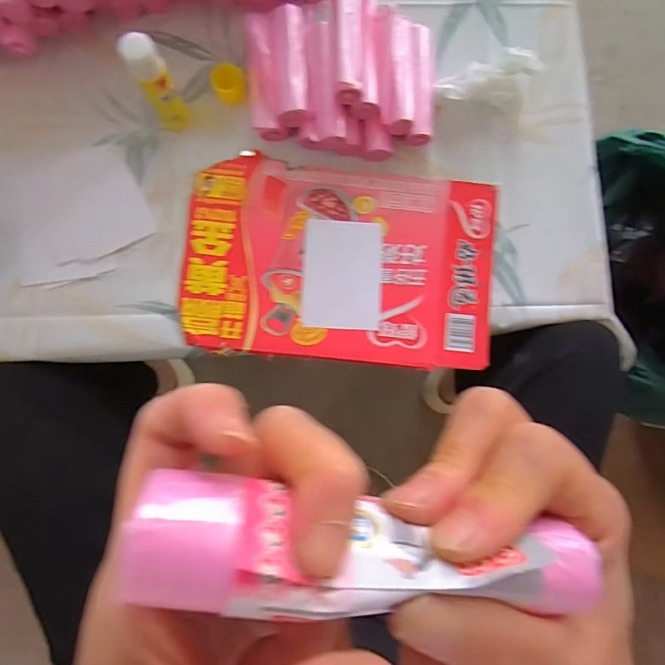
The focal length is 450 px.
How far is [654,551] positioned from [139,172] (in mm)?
1322

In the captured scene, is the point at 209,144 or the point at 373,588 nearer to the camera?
the point at 373,588

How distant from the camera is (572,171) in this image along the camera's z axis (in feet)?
1.582

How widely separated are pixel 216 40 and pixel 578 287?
1.539 ft

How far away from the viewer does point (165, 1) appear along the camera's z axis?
1.551 ft

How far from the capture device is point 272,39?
1.504ft

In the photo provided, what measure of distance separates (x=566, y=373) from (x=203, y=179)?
41.5cm

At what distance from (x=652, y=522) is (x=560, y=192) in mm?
966

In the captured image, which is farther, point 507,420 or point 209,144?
point 209,144

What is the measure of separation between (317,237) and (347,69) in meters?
0.158

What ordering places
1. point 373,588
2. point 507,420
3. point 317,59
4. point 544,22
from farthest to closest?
point 544,22 > point 317,59 > point 507,420 > point 373,588

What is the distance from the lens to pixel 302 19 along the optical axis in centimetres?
45.3

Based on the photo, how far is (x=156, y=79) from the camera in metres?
0.399

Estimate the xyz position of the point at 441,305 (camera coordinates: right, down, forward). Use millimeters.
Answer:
(114, -28, 469)

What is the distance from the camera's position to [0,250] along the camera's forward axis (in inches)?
17.72

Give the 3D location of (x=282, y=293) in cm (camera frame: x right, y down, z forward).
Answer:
(-5.2, -4.0, 46.4)

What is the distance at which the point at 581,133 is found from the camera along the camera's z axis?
48.9cm

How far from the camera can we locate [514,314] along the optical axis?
0.473 m

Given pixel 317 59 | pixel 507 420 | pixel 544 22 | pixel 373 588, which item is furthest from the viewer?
pixel 544 22

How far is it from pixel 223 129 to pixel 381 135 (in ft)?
0.539

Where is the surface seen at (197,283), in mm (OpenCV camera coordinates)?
(-139, -50, 462)

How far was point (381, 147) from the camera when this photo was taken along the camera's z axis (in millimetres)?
465

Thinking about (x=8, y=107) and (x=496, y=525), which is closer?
(x=496, y=525)
